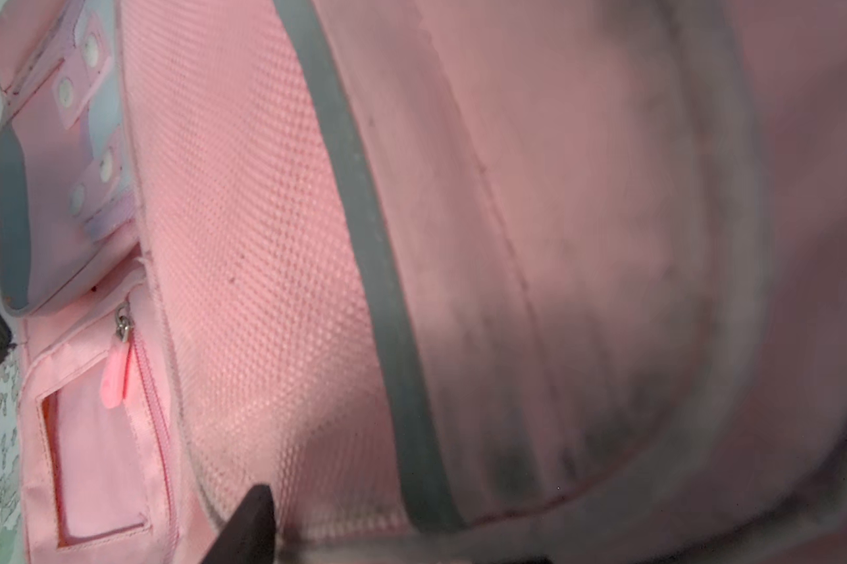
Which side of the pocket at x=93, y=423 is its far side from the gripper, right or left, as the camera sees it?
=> left
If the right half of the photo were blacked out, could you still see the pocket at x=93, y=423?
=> yes
